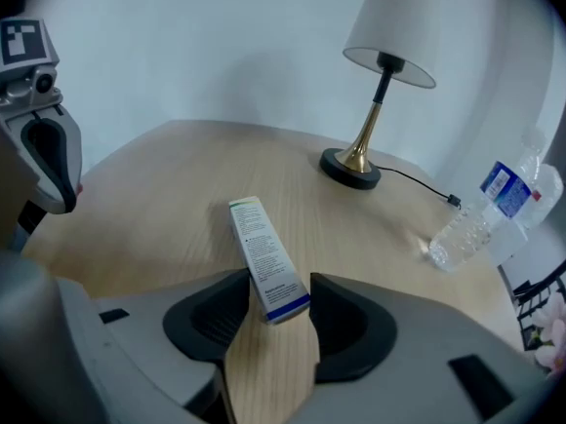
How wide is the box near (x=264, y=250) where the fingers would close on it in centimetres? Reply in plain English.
Something like 2.7 centimetres.
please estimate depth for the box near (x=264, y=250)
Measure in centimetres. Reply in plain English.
Approximately 9.2 centimetres.
